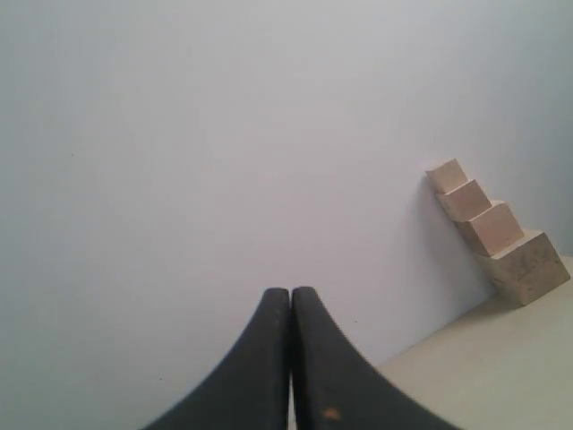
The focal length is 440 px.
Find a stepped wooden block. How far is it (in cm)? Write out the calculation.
Location: (528, 269)
Opposite edges: (511, 245), (540, 296)
Size in pixels = √((540 − 511)² + (296 − 245)²) = 59 px
Real size ≈ 8.3 cm
Depth = focal length × real size / size in pixels = 440 × 8.3 / 59 = 61.9 cm
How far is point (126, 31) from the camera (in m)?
0.621
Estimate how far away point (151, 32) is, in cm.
62.4
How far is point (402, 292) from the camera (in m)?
0.684
